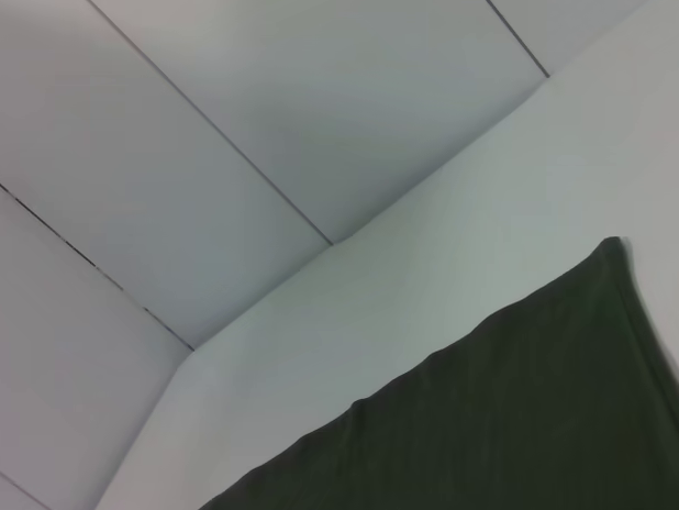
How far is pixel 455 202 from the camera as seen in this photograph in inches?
30.69

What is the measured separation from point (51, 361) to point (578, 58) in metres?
0.879

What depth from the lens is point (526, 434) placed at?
0.393 m

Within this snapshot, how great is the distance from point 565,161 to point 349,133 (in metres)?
0.368

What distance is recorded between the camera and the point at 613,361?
38.5cm

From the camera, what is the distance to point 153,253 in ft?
3.776

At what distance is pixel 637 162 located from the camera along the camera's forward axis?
0.536 metres

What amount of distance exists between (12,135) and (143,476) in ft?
1.921

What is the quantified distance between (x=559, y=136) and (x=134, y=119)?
633mm

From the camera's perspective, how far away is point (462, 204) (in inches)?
29.73

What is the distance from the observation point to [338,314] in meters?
0.794

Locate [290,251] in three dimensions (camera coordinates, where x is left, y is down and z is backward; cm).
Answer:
(7.9, -0.6, -107.6)

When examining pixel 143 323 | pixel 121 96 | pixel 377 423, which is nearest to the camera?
pixel 377 423

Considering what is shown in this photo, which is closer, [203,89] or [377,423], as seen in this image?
[377,423]

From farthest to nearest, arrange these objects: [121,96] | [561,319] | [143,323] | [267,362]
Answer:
[143,323], [121,96], [267,362], [561,319]

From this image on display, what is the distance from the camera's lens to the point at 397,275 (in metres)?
0.746

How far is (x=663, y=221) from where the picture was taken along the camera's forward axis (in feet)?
1.485

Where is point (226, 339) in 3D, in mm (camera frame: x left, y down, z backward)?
(188, 140, -1112)

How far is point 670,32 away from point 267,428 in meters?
0.580

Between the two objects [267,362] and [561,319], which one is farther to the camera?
[267,362]

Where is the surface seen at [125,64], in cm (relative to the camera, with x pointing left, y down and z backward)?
(30.7, -27.4, -96.7)

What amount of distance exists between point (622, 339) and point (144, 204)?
867 mm
